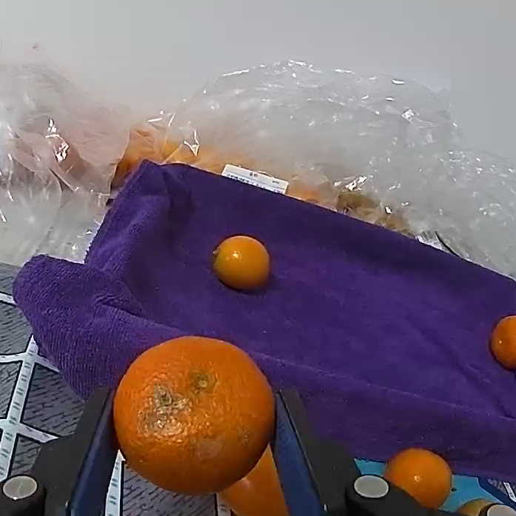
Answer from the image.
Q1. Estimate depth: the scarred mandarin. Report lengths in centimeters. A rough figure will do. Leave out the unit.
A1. 10

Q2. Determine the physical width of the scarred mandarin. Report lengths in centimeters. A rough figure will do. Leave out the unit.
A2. 4

